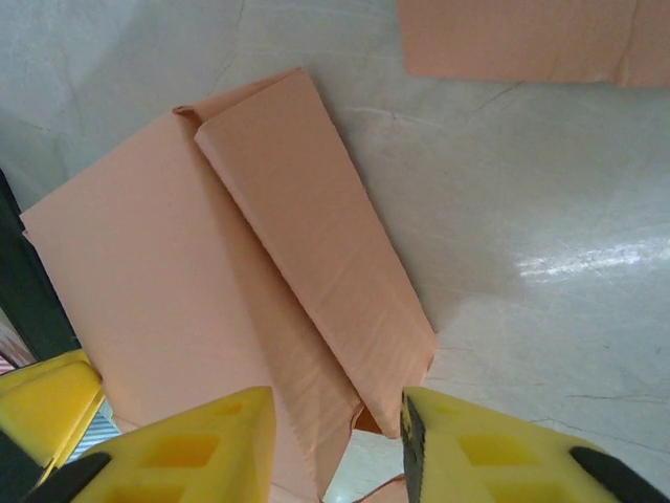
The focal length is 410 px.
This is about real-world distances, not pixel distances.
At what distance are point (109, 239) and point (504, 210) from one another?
0.118m

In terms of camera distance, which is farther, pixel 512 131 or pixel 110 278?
pixel 110 278

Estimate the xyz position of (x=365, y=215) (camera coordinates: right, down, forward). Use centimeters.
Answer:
(1.0, -1.1, 11.9)

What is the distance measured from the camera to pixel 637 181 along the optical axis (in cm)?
8.8

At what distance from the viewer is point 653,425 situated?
0.121 meters

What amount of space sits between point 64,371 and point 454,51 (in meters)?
0.193

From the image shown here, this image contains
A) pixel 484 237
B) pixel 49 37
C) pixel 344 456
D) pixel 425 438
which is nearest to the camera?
pixel 425 438

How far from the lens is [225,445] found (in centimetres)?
6.6

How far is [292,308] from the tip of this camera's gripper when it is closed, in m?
0.026

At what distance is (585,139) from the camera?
89 mm

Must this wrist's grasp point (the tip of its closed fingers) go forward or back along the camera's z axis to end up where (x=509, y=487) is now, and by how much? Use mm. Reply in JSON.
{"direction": "back", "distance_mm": 35}

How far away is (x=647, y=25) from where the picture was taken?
7.0cm

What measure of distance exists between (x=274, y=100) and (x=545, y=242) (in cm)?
7.8

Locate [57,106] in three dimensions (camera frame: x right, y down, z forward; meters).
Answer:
(-0.130, -0.070, 0.194)

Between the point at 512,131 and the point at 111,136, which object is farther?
the point at 111,136

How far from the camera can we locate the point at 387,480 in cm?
23.8

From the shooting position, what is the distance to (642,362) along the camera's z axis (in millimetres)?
111

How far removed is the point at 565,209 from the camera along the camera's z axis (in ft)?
0.325

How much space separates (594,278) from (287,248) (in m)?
0.079

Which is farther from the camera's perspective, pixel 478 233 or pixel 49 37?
pixel 49 37

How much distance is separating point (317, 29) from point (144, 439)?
0.101m

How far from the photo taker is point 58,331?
40.3 cm

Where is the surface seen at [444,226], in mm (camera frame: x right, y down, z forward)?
(33, -8, 120)

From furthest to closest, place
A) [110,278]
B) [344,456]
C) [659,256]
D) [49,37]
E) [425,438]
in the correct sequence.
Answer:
[344,456], [49,37], [110,278], [659,256], [425,438]

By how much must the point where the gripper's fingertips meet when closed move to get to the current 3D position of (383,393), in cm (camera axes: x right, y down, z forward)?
(1.3, 0.3, 1.8)

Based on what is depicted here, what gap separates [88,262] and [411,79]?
0.127m

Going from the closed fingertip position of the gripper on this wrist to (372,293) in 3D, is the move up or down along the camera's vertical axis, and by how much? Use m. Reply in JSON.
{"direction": "up", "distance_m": 0.023}
